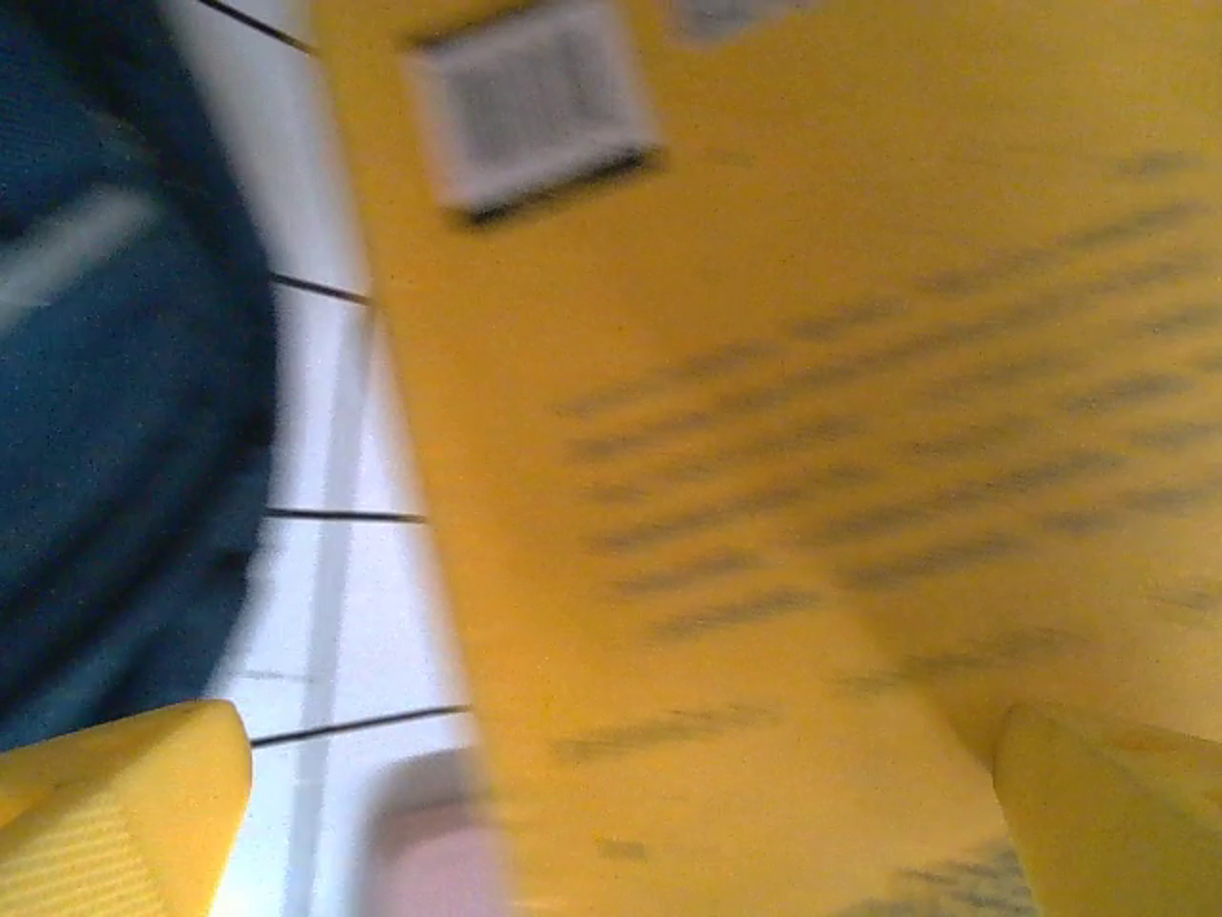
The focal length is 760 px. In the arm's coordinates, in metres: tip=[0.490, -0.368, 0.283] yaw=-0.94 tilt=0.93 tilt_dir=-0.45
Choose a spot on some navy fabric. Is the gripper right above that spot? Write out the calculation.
Navy fabric: pixel (138, 383)
Where the gripper would land: (516, 700)
Offset right in the picture ≈ 0.010 m (as if seen from straight overhead; perspective puts the point's pixel left of the landing spot)
Offset up in the picture ≈ 0.049 m
Picture right, in the arm's axes = (cos(yaw), sin(yaw)) = (cos(-0.94), sin(-0.94)) = (0.590, -0.808)
Picture up, in the arm's axes = (-sin(yaw), cos(yaw)) = (0.808, 0.590)
Move = offset right · picture right + offset up · picture up = 0.010 · (0.590, -0.808) + 0.049 · (0.808, 0.590) = (0.045, 0.021) m
Goal = tip + move = (0.490, -0.368) + (0.045, 0.021) = (0.535, -0.347) m
Length of the move = √(0.045² + 0.021²) = 0.050 m
Lined up (within 0.02 m)? 0.050 ≥ 0.02, so no
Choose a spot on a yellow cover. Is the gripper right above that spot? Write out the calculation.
Yellow cover: pixel (816, 421)
Where the gripper would land: (516, 700)
Offset right in the picture ≈ 0.023 m
Offset up in the picture ≈ 0.039 m
Picture right, in the arm's axes = (cos(yaw), sin(yaw)) = (cos(-0.94), sin(-0.94)) = (0.590, -0.808)
Picture up, in the arm's axes = (-sin(yaw), cos(yaw)) = (0.808, 0.590)
Move = offset right · picture right + offset up · picture up = 0.023 · (0.590, -0.808) + 0.039 · (0.808, 0.590) = (0.045, 0.004) m
Goal = tip + move = (0.490, -0.368) + (0.045, 0.004) = (0.535, -0.364) m
Length of the move = √(0.045² + 0.004²) = 0.045 m
Lined up (within 0.02 m)? 0.045 ≥ 0.02, so no
